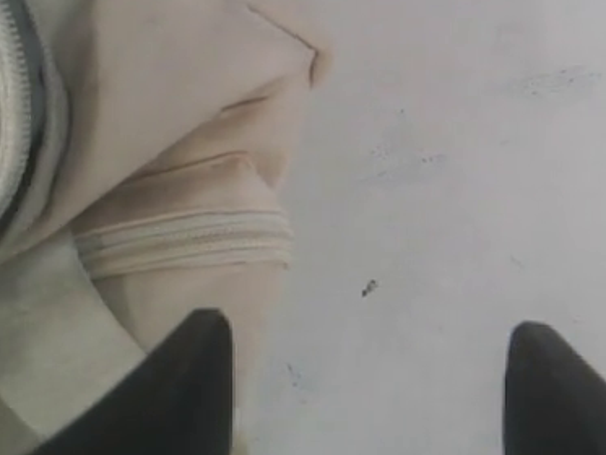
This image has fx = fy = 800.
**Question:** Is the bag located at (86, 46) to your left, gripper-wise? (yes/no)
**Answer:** Yes.

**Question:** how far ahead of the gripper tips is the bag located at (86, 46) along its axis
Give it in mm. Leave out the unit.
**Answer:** 66

